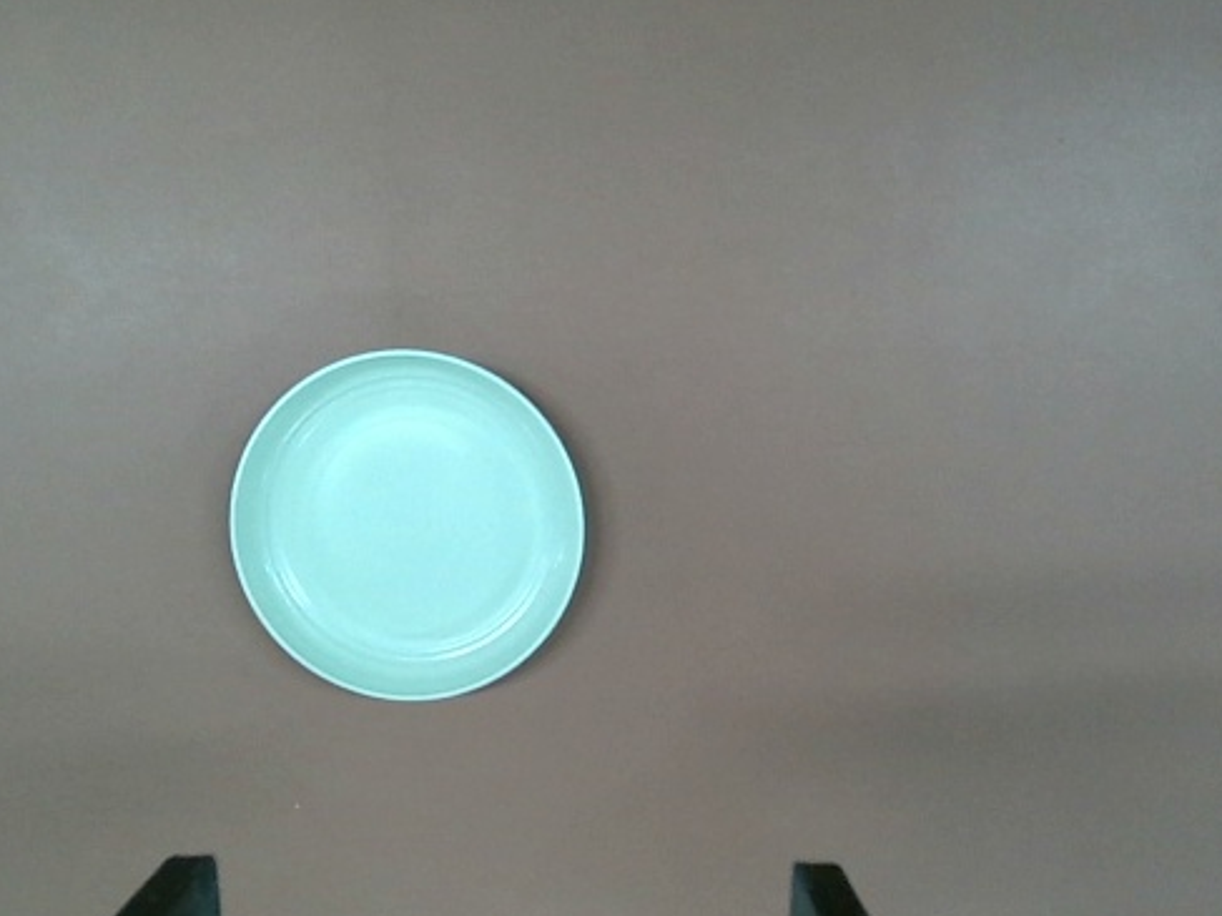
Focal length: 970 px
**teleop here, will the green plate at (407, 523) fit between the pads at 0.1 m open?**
No

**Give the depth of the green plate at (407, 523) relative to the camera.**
About 56.4 cm

